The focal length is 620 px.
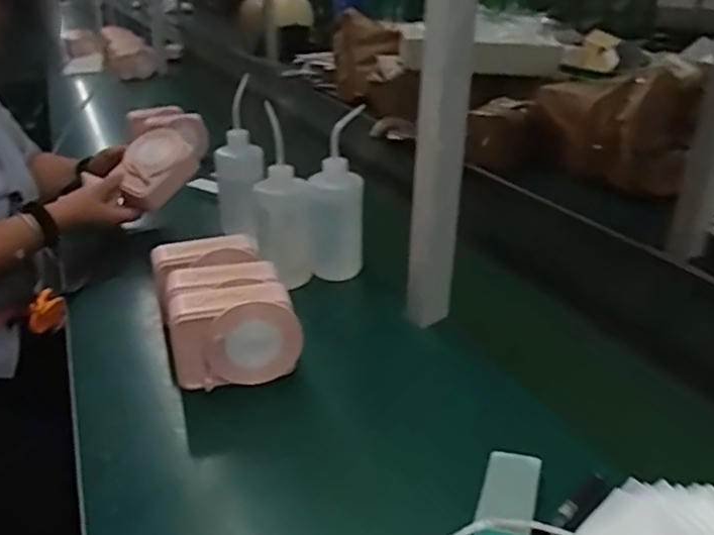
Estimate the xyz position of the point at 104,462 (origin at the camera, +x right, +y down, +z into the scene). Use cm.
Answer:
(-23.8, 18.4, 57.4)

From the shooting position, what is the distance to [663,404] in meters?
0.840

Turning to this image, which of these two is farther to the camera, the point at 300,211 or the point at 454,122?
the point at 300,211

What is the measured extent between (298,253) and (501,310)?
0.905 ft

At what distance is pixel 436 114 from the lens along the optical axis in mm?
658

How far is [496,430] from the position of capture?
79.4 centimetres

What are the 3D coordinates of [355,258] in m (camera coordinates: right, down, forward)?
(-0.002, -0.012, 0.874)

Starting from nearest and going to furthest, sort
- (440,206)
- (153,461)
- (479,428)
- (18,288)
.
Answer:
(153,461) < (440,206) < (479,428) < (18,288)

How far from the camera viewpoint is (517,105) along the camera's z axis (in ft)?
4.397

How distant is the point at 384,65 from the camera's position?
1.563 meters

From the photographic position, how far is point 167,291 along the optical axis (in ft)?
2.172

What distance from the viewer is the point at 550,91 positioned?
1276mm

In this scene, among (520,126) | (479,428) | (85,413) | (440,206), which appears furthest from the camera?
(520,126)

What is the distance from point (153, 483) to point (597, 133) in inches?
39.93

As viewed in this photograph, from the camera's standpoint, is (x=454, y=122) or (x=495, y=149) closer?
(x=454, y=122)

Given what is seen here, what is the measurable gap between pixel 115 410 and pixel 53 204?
1.313 ft

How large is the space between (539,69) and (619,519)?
119.5 cm

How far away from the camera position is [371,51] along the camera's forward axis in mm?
1828

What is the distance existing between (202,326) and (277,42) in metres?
2.011

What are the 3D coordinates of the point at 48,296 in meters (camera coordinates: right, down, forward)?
(-0.380, 0.035, 0.748)

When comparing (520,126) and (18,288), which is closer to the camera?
(18,288)

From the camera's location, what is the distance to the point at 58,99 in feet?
6.799

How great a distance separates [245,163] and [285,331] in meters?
0.410
